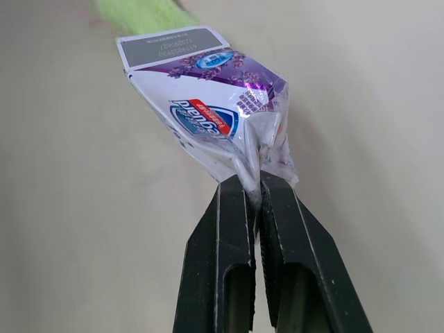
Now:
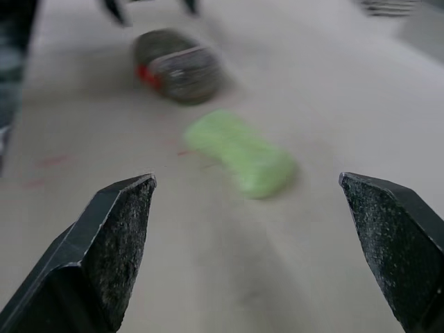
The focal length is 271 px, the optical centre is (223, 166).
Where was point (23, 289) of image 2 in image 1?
on the gripper
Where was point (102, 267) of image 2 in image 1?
on the gripper
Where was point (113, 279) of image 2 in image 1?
on the gripper
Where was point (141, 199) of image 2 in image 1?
on the gripper
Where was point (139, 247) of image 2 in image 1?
on the gripper
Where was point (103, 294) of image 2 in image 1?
on the gripper
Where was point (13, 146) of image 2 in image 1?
out of view
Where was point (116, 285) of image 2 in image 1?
on the gripper
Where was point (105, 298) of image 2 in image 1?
on the gripper
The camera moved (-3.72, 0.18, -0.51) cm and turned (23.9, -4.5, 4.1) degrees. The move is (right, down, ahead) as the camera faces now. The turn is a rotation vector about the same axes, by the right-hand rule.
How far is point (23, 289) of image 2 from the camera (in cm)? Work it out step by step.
Match in image 1: it moves with the camera, so can't triangulate
Estimated depth: about 5.2 cm
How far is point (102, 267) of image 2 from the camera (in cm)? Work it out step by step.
Match in image 1: it moves with the camera, so can't triangulate
Estimated depth: about 6.1 cm
